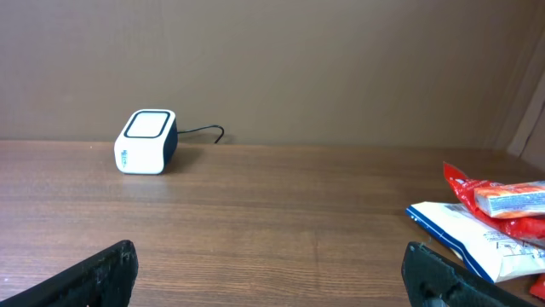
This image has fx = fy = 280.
Right now, the red packet at (524, 228) is 33 centimeters from the gripper tips.
